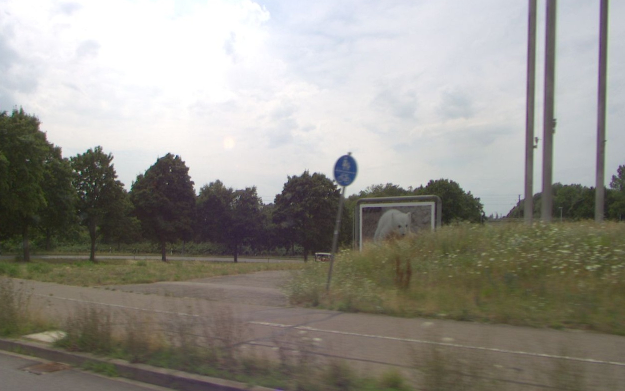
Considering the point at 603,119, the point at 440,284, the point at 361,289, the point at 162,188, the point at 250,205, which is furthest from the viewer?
the point at 250,205

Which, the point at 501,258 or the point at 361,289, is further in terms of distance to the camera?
the point at 501,258

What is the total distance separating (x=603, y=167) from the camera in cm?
2101

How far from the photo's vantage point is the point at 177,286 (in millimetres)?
12688

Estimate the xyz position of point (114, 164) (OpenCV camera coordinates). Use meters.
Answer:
(-22.87, -3.51, 54.71)

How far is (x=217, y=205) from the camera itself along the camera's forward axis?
7024 centimetres

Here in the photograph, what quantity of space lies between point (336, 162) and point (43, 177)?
3797 centimetres

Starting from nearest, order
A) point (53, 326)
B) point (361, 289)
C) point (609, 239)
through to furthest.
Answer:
point (53, 326) → point (361, 289) → point (609, 239)

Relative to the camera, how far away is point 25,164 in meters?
35.5

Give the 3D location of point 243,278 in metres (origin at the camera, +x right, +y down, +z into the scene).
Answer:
(-2.29, 2.62, 15.91)

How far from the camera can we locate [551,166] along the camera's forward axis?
1615 centimetres

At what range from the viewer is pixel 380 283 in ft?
39.3

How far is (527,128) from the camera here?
1960cm

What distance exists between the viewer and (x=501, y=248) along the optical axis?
14.2 metres

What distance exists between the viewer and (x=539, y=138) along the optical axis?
1961 centimetres

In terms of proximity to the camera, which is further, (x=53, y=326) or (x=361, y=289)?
(x=361, y=289)

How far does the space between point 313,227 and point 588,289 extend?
6342 cm

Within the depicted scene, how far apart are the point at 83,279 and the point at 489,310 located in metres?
10.9

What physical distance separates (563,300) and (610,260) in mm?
3933

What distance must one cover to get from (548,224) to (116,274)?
1383 centimetres

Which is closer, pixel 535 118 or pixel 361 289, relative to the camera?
pixel 361 289

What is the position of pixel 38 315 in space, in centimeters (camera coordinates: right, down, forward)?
(-434, 182, 719)

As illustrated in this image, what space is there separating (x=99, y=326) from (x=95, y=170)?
52.4 metres
